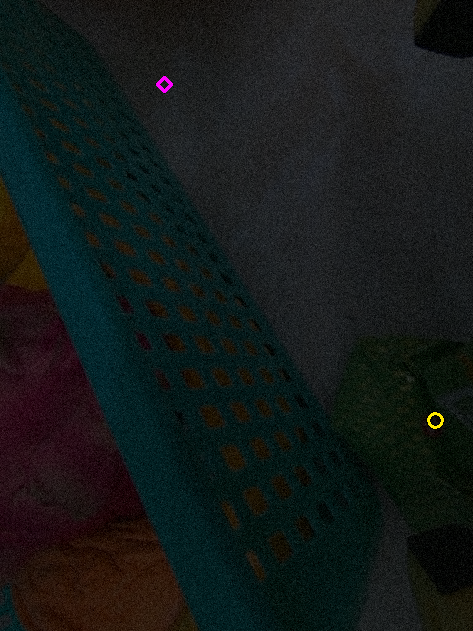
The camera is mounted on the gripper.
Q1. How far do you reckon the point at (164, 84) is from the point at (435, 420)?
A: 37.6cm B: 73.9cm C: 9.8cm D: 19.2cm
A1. D: 19.2cm

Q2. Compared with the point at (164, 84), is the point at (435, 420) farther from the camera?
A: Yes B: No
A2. B: No

